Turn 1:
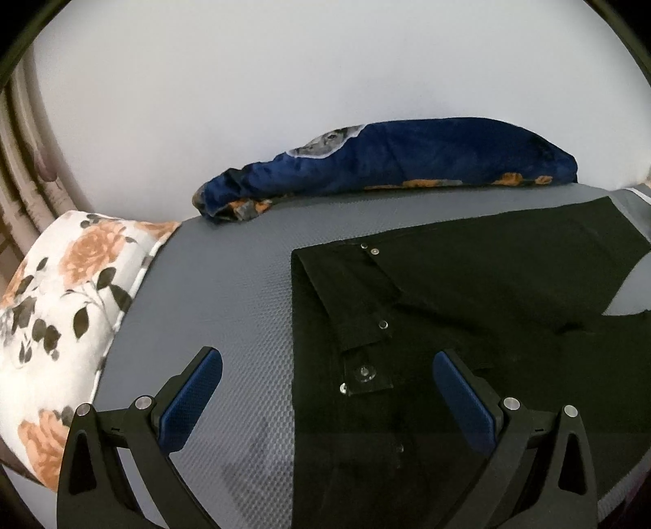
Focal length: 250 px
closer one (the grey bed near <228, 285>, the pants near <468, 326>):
the pants
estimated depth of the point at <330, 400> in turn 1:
0.191 m
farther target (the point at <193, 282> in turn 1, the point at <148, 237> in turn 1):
the point at <148, 237> in turn 1
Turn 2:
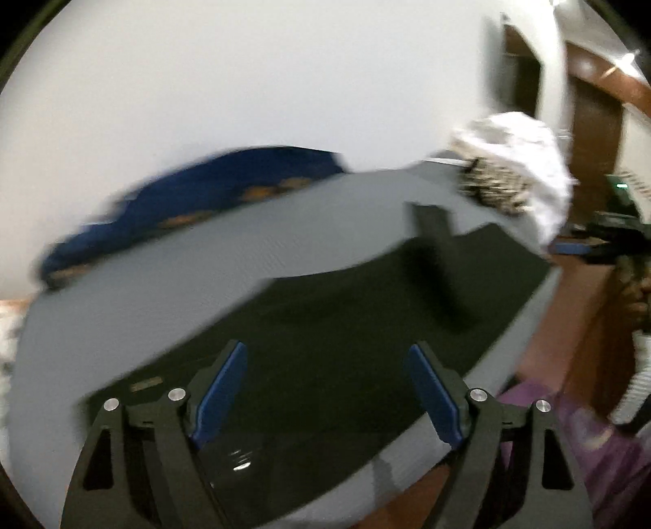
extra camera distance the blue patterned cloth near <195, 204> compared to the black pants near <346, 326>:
0.172 m
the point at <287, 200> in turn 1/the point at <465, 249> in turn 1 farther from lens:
the point at <287, 200> in turn 1
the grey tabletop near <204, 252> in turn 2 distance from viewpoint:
0.399 m
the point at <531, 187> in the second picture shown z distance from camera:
0.719 m
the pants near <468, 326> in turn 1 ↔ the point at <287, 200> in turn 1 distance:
0.369 m
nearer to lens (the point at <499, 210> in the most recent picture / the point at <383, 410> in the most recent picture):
the point at <383, 410> in the most recent picture
